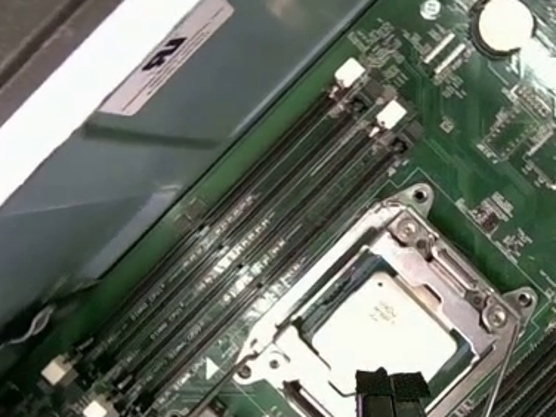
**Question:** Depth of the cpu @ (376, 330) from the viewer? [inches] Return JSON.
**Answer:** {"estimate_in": 8.4}

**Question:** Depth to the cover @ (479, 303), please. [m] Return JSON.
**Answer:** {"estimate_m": 0.213}

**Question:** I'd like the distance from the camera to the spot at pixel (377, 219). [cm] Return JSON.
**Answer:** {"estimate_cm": 21.5}

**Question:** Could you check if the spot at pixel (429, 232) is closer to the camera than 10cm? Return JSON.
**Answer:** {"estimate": false}

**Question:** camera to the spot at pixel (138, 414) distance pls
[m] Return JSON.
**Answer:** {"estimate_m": 0.225}

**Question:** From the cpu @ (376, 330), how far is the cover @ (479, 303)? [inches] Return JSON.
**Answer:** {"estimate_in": 1.6}

